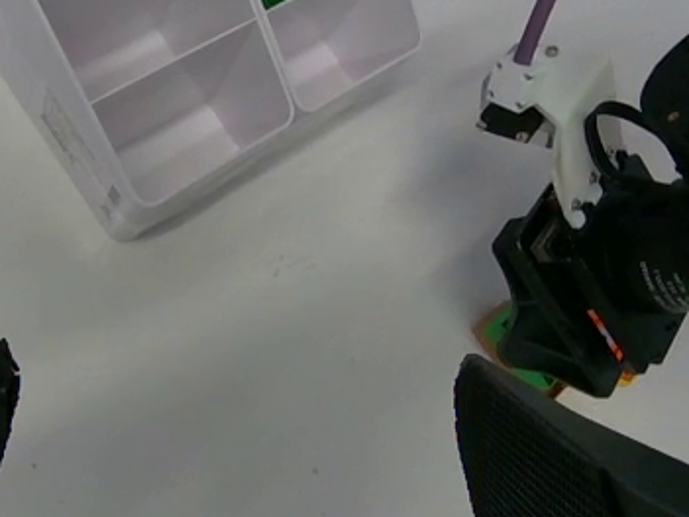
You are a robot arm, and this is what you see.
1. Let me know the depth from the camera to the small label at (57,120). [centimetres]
36.3 centimetres
